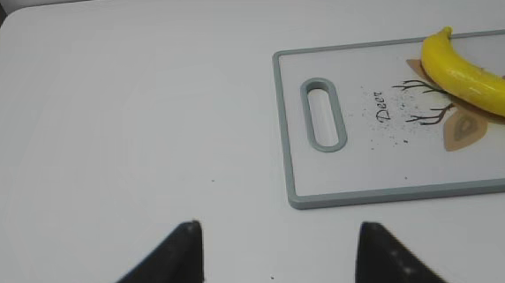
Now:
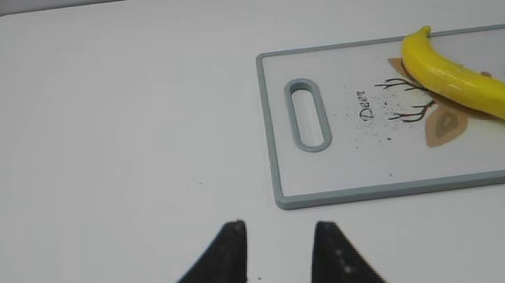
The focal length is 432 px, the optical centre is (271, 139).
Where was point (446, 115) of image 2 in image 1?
[465, 119]
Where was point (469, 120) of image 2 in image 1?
[488, 124]
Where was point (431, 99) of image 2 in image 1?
[450, 102]
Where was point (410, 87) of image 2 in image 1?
[429, 89]
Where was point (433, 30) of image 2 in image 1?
[454, 31]
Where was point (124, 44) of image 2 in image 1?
[141, 39]
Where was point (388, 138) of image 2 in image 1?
[405, 141]
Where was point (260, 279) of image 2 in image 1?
[272, 278]
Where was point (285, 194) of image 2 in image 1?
[298, 194]
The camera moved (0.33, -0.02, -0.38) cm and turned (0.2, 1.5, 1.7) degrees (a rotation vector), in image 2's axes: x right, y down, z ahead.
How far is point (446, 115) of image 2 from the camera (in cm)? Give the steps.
In image 1: (465, 119)
Lens distortion: small
Corrected for the turn = (465, 119) rotated by (-0.2, -1.5, -1.7) degrees = (451, 115)
Shift in x = 451 − 446 = 5 px, too small to triangulate
Estimated depth ≈ 46.6 cm
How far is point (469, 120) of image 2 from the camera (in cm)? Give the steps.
In image 1: (488, 124)
Lens distortion: small
Corrected for the turn = (488, 124) rotated by (-0.2, -1.5, -1.7) degrees = (473, 120)
Shift in x = 473 − 469 = 4 px, too small to triangulate
Estimated depth ≈ 46.0 cm
